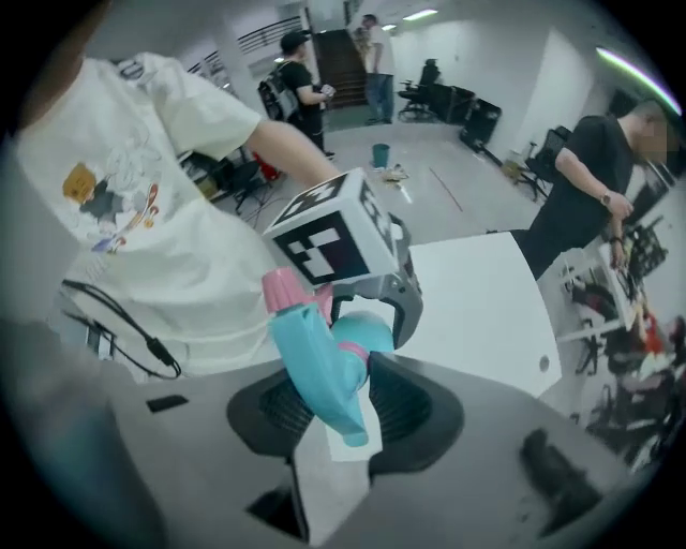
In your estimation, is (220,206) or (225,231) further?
(220,206)

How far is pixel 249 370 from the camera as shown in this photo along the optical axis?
0.070 metres

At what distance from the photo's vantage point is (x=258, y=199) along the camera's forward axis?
2.091m

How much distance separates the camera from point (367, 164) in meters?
2.133

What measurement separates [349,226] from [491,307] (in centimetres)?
57.5

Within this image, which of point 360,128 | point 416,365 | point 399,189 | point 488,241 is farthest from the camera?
point 360,128

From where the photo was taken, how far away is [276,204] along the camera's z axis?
198.6cm

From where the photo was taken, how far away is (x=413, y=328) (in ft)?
0.584

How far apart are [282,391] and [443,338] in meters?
0.470

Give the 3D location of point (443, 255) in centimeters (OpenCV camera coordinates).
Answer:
(33.0, -6.9, 50.4)

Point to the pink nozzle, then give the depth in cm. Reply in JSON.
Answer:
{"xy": [284, 288], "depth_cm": 7.0}

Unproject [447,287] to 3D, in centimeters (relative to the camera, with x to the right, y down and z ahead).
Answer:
(31.6, 3.8, 45.9)

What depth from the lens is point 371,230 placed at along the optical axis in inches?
3.30

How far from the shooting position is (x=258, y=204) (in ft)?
6.711

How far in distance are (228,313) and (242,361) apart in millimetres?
147

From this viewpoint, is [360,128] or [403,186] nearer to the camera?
[403,186]

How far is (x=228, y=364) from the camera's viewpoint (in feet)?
0.950

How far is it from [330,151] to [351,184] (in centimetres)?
318.8
